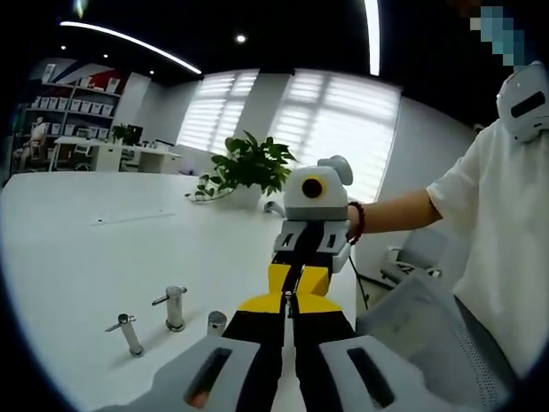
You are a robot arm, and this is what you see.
For the spot at pixel (x=250, y=77) and the spot at pixel (x=360, y=84), which is farther from the camera?

The spot at pixel (x=250, y=77).

How much distance separates the camera from the cotter pin seen at (x=167, y=297)?

0.5 feet.

How far is the spot at pixel (x=313, y=202) from where the picture was taken?

0.7 feet.

delta depth the spot at pixel (x=311, y=91) vs the spot at pixel (x=269, y=177)?

5.2 feet.

The spot at pixel (x=233, y=99): more than 6 feet from the lens or not? Write 1 for yes and 0 for no.

1

